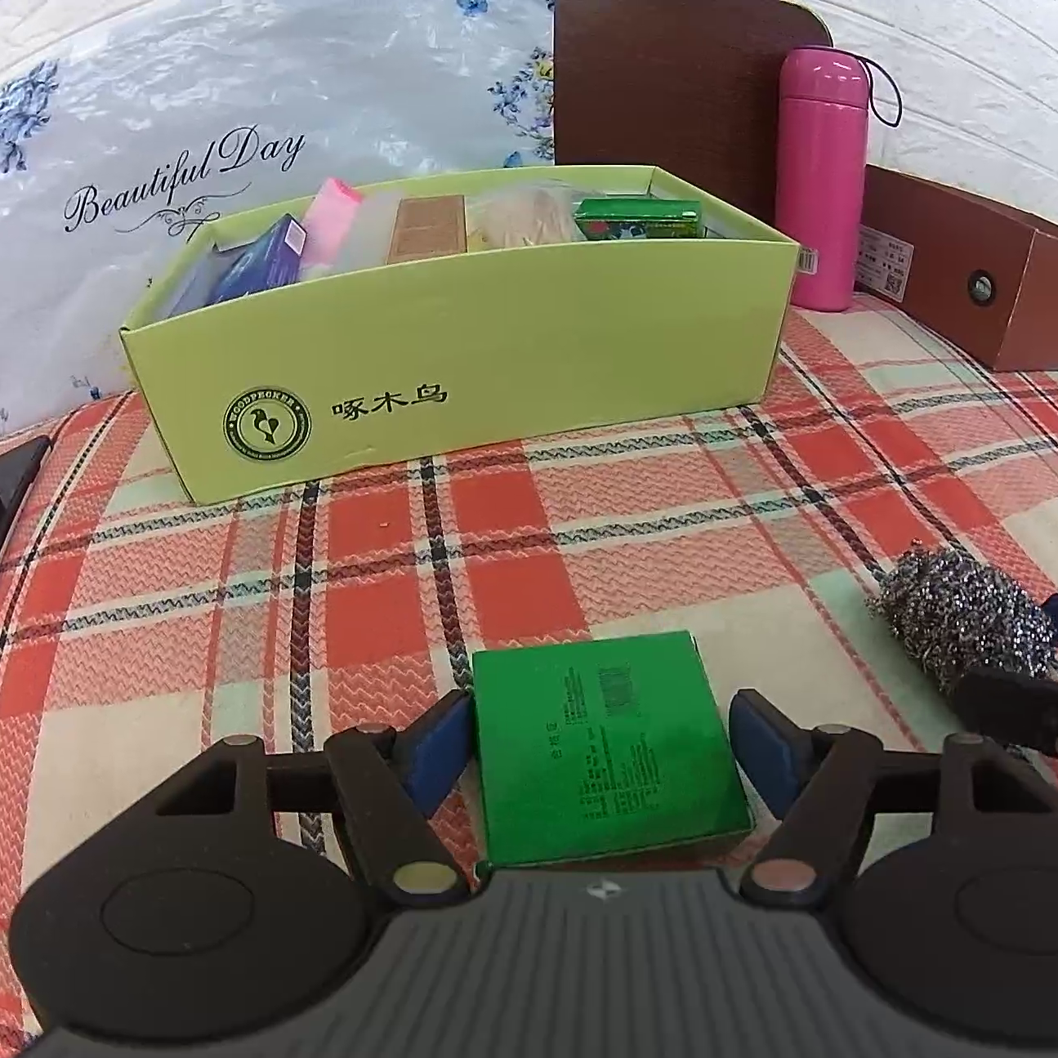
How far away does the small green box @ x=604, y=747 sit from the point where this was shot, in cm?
The depth is 13.1 cm.
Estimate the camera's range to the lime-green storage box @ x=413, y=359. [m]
Its depth is about 0.212 m.
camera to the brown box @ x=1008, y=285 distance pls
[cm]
30.5 cm.
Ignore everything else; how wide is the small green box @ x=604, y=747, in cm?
Around 5.6 cm, I'd say.
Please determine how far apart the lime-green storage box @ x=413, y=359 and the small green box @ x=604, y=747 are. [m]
Roughly 0.158 m in a straight line.
